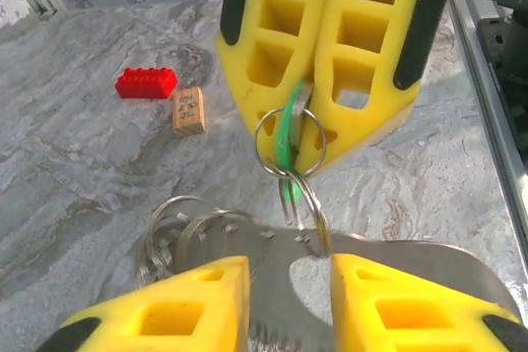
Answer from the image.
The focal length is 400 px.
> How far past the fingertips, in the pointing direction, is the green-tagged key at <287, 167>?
To be level with the green-tagged key at <287, 167>, the gripper must still advance 0.017 metres.
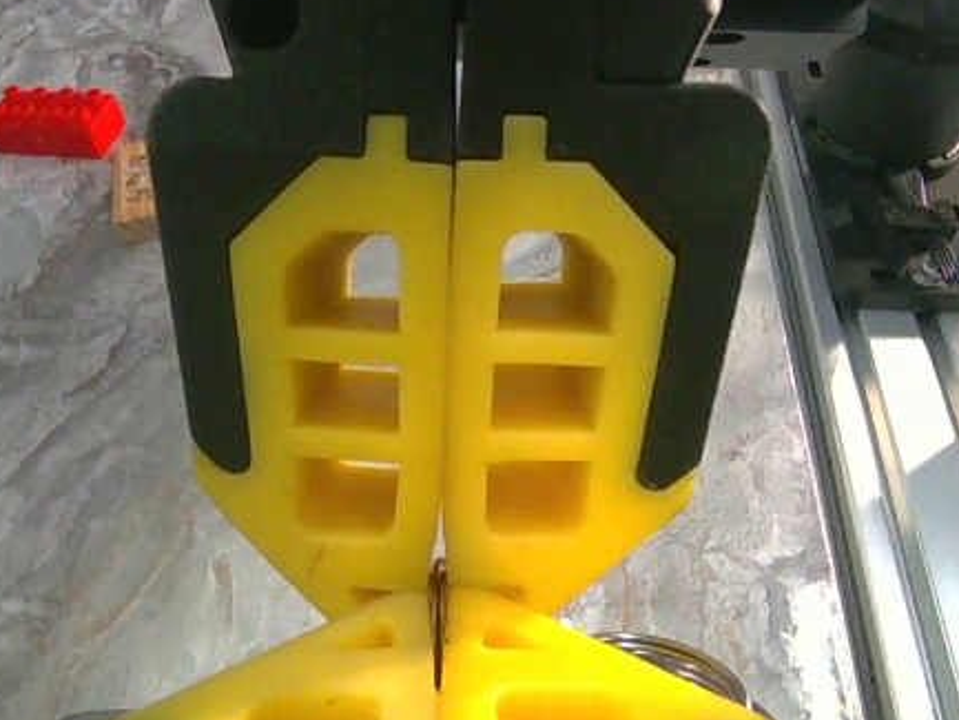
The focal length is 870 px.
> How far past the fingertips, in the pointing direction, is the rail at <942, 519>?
To be level with the rail at <942, 519>, the gripper must still advance 0.161 metres.
